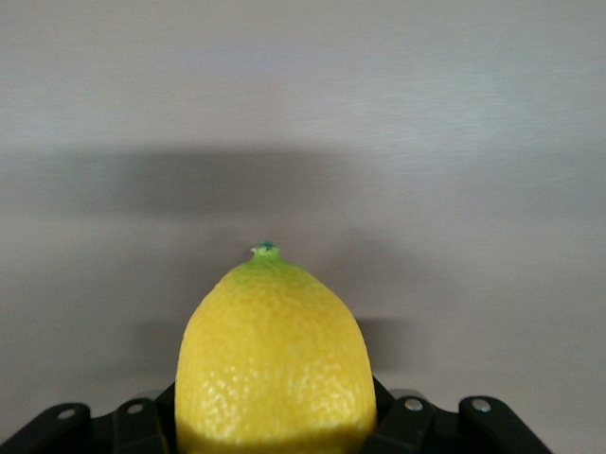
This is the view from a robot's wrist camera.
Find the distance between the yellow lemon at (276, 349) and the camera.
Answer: Around 0.097 metres
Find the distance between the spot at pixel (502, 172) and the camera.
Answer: Around 0.162 metres
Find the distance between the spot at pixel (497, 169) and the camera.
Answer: Around 0.161 metres
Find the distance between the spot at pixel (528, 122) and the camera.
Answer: Around 0.157 metres
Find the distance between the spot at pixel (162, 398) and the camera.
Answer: Around 0.113 metres
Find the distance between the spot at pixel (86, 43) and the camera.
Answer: Around 0.158 metres
